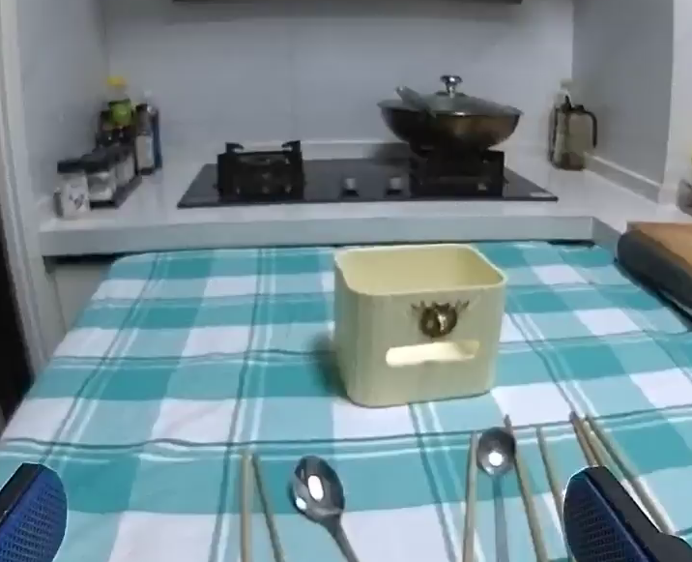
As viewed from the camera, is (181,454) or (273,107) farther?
(273,107)

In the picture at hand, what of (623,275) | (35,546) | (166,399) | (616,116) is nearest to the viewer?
(35,546)

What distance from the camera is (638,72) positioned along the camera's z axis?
46.97 inches

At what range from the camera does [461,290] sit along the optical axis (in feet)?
1.825

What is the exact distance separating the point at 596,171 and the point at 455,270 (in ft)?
3.174

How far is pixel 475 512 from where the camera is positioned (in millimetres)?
445

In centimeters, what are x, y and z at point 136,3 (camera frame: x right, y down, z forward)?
(-52.9, -72.2, 135.5)

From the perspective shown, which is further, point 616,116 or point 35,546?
point 616,116

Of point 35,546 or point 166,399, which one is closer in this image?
point 35,546

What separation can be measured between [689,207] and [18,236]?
131.0 cm

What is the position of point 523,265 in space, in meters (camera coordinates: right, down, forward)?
(0.294, -0.027, 0.959)

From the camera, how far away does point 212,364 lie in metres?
0.666

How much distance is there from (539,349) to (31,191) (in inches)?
33.74

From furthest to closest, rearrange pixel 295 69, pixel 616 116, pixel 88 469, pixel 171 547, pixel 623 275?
1. pixel 295 69
2. pixel 616 116
3. pixel 623 275
4. pixel 88 469
5. pixel 171 547

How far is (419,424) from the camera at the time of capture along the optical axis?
56.2cm

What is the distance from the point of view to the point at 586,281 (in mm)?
903

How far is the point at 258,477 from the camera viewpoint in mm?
485

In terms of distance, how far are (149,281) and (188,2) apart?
86.4cm

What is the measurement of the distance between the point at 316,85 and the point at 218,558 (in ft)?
4.271

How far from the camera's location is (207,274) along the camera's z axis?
919 millimetres

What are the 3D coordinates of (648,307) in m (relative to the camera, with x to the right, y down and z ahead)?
(0.454, 0.036, 0.812)

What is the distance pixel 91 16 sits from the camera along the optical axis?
4.051ft

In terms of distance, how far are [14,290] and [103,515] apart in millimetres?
660
